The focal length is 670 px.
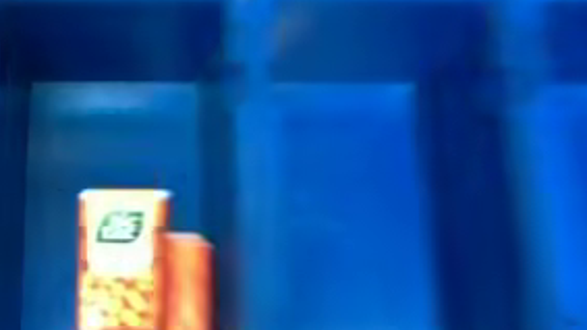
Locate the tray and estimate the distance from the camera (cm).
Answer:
[361, 23], 26.8 cm

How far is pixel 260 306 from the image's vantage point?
0.209 meters

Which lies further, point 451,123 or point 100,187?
point 451,123

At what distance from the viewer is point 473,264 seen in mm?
286

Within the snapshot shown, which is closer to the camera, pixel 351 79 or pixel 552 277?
pixel 552 277

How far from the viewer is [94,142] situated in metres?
0.290

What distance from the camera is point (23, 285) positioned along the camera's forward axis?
265 mm

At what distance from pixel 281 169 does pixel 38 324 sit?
4.94 inches

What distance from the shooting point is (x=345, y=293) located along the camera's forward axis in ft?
0.984

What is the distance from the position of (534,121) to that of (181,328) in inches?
5.59

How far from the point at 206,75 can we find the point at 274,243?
4.08 inches

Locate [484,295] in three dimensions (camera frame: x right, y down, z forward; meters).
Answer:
(0.070, 0.050, 0.279)

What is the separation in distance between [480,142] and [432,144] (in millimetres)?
40

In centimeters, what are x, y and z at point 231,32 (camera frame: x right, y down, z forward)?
(-2.2, -4.6, 23.5)

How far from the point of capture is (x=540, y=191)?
0.809 ft

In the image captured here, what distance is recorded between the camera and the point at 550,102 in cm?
34.8

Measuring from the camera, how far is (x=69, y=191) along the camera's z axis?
282 mm

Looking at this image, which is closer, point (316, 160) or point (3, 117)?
point (3, 117)
